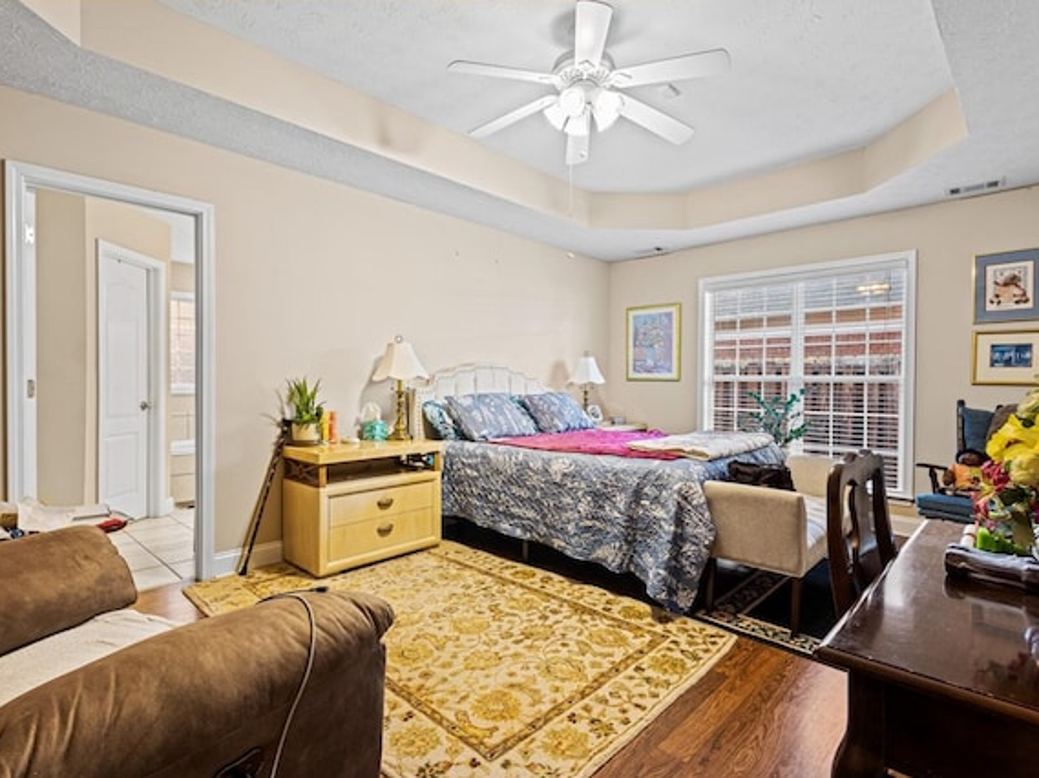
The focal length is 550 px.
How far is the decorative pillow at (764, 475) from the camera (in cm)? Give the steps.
Edge pixels: (727, 471), (792, 478)
Real span ≈ 33.9 cm
Span in pixels = √((792 − 727)² + (478 − 471)²) = 65 px
Distance = focal length × real span / span in pixels = 550 × 33.9 / 65 = 286.8 cm
